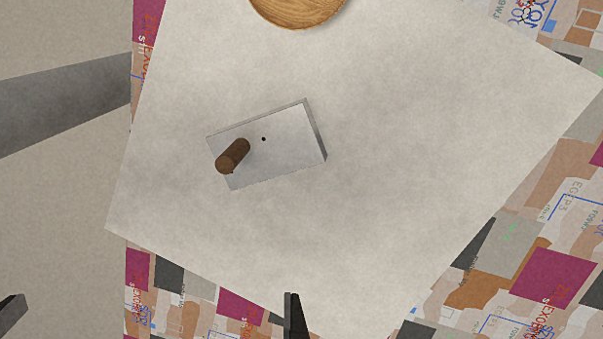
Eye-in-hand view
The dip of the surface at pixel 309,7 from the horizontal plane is 29°.
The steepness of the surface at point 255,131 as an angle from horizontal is 0°.
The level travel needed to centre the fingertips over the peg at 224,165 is 6.0 cm.
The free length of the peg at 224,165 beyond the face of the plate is 5.2 cm.
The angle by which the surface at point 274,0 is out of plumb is 58°.
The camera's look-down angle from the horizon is 66°.
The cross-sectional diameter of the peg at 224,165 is 1.7 cm.
